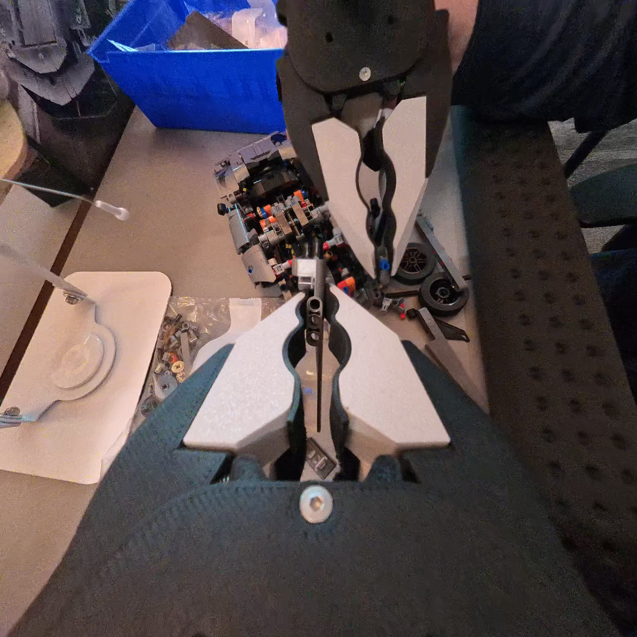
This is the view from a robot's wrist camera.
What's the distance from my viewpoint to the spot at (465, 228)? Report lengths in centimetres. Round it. 28
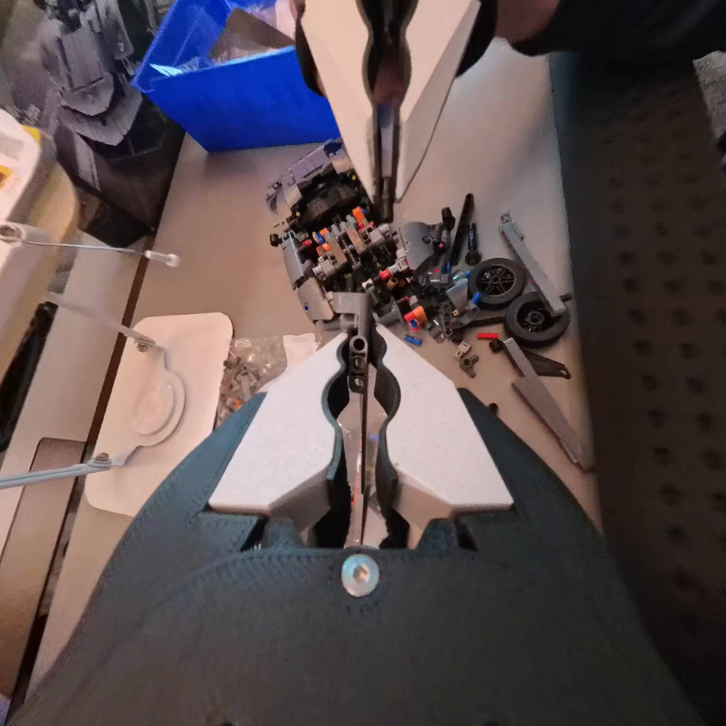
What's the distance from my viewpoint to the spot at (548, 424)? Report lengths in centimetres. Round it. 22
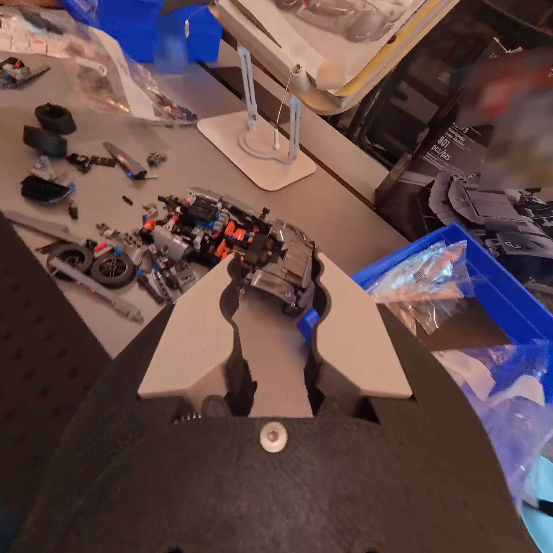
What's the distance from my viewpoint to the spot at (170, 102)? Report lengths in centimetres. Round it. 47
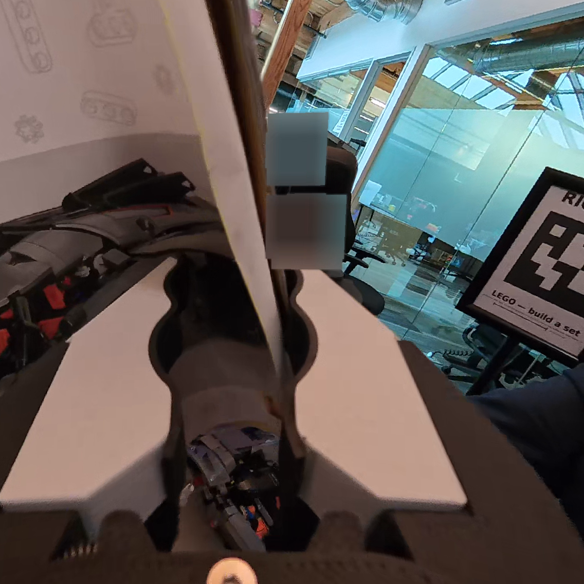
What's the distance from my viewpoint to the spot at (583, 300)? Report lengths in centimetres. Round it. 85
